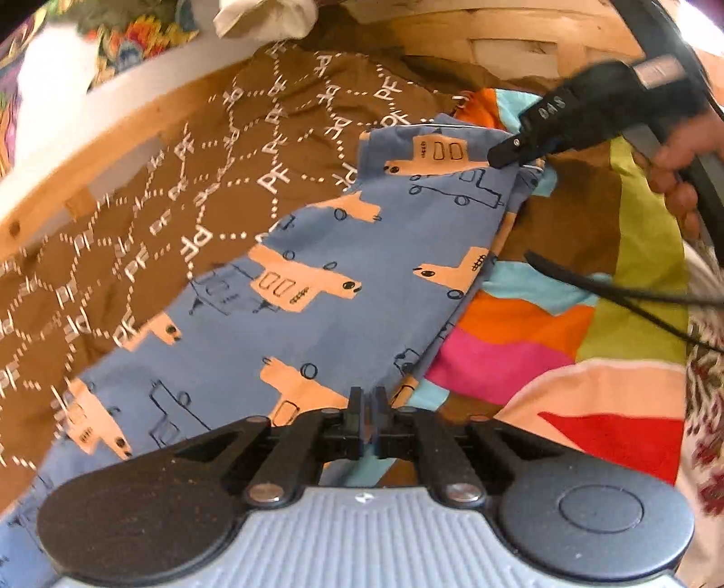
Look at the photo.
the brown bedspread located at [150, 217] distance to camera (meters):
0.337
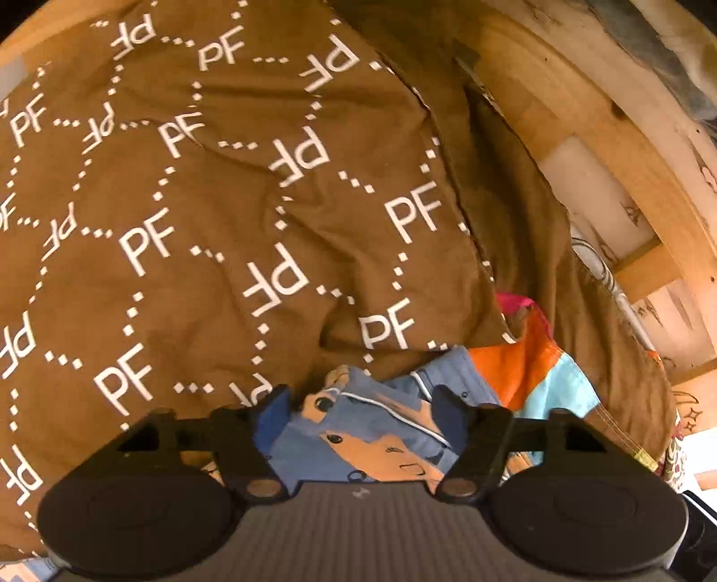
the blue pants located at [359, 439] distance to camera (meters):
0.171
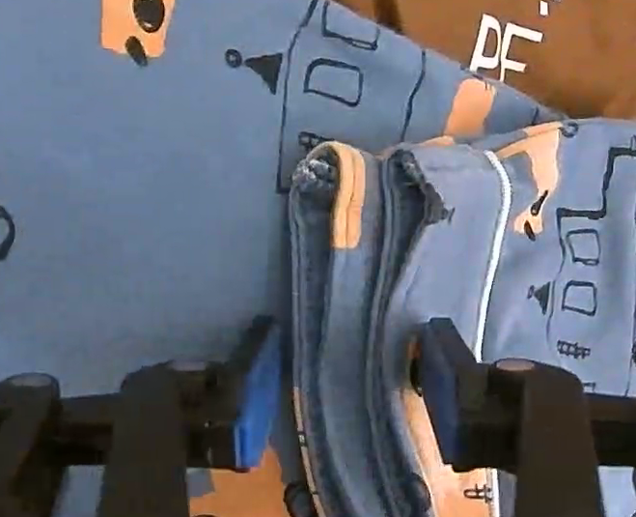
the pants located at [581, 266] distance to camera (meters):
0.206
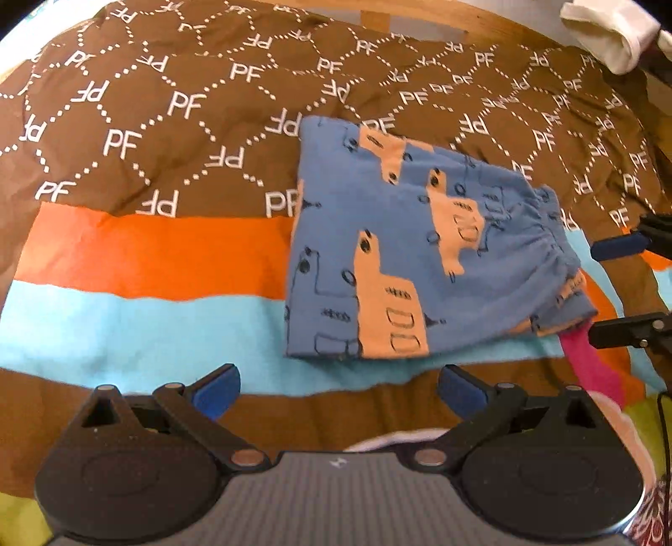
the bedspread located at [167, 125] distance to camera (meters):
0.214
